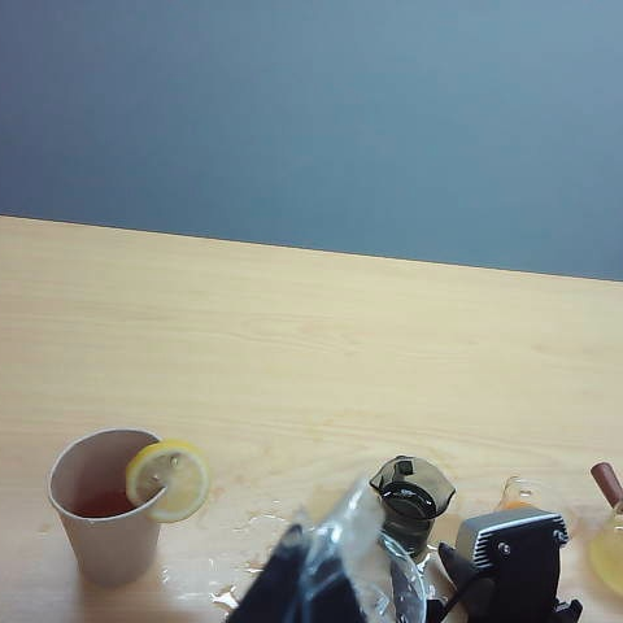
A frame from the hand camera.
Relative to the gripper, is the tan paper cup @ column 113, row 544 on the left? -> Yes
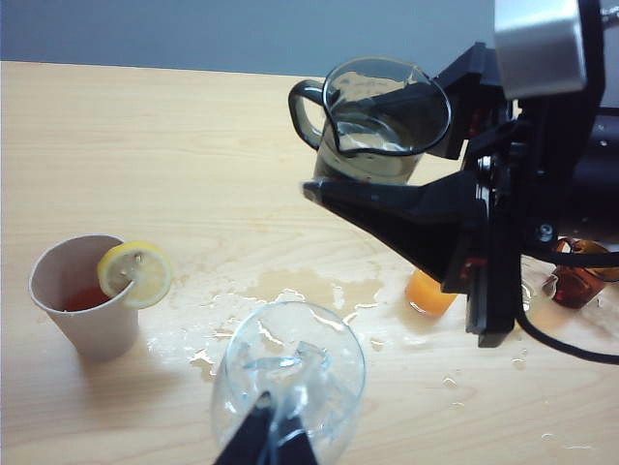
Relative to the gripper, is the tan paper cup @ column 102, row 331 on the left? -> Yes
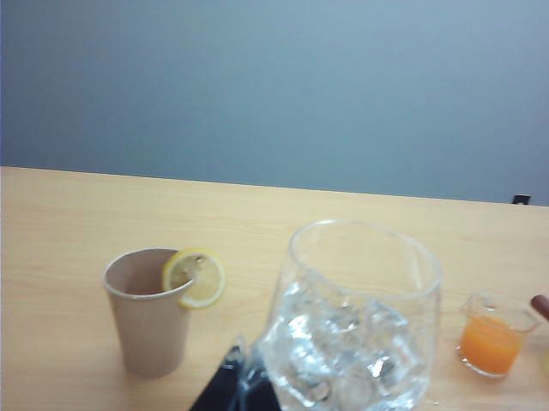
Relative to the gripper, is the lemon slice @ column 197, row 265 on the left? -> Yes
